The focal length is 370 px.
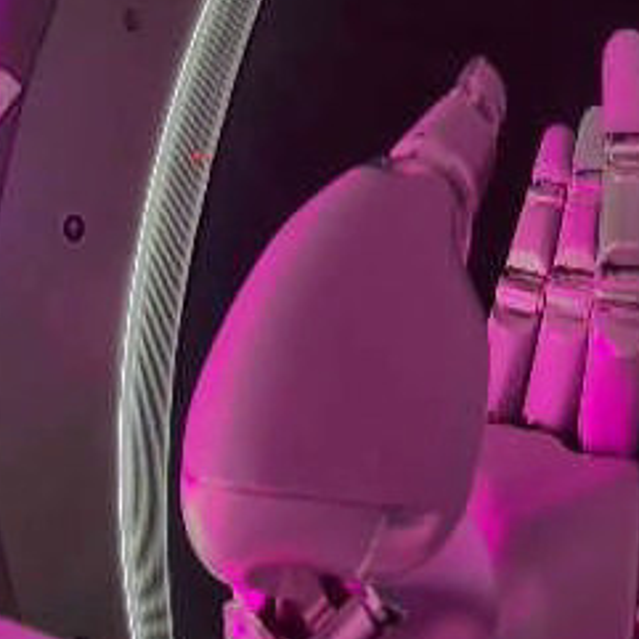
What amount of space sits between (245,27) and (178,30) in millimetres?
257

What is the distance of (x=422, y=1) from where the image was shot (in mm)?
659

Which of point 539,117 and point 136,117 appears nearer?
point 539,117

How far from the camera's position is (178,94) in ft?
3.934

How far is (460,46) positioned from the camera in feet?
1.940

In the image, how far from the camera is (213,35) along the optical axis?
3.915ft

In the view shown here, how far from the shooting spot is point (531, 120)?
0.491m

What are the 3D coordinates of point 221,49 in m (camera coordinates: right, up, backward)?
(-0.424, 0.769, -1.218)

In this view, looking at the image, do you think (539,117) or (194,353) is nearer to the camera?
(539,117)

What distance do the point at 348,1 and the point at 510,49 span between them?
20.74 inches

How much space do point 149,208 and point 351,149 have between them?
0.812 meters

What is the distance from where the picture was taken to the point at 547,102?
46.9cm

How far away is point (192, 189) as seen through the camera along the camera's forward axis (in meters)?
1.274

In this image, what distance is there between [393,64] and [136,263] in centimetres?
102.3

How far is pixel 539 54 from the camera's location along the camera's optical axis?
1.552 ft

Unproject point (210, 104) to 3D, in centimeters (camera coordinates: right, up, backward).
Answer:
(-43.8, 59.8, -125.1)

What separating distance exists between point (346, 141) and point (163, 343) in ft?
3.022

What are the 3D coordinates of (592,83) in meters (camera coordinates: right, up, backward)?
(0.431, 0.301, -0.408)

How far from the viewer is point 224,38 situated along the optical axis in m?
1.212

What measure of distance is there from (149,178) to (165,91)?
0.252m
